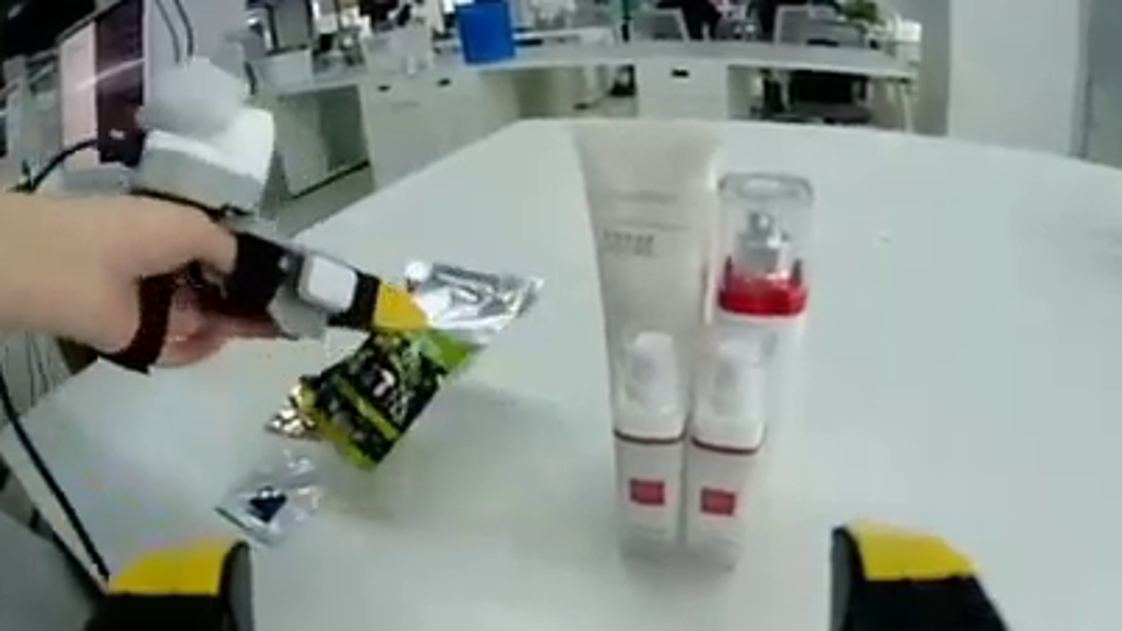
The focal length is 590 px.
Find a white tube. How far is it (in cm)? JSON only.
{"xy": [646, 171], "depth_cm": 22.7}
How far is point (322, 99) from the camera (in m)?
3.63
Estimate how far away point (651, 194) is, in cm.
22.9
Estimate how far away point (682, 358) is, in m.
0.22
